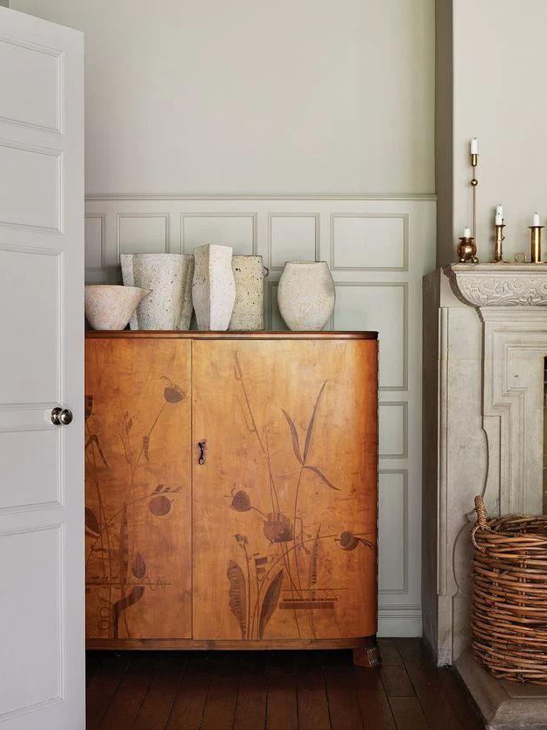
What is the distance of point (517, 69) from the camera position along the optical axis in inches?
127

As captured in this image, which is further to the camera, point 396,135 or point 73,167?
point 396,135

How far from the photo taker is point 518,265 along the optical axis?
3055 millimetres

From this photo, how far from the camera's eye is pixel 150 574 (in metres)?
3.14

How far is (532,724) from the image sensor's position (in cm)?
256

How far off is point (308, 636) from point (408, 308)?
1.52 m

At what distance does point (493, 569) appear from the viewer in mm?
2840

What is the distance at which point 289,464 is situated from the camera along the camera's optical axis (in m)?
3.15

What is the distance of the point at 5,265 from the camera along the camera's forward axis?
2406 millimetres

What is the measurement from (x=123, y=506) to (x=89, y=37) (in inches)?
84.8

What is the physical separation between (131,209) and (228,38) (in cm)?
90

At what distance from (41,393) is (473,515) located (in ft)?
5.84

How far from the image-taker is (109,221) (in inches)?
145

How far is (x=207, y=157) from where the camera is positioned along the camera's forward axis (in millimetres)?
3658

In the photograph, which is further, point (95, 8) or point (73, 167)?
point (95, 8)

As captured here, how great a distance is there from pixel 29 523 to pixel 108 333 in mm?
963

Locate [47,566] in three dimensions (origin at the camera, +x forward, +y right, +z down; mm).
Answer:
(2471, -712, 637)

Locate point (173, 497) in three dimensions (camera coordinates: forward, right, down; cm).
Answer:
(315, -40, 53)

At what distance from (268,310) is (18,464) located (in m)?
1.57

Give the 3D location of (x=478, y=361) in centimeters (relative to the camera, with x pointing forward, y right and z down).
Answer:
(319, 84, -2)

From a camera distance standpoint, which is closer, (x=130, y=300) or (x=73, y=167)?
(x=73, y=167)
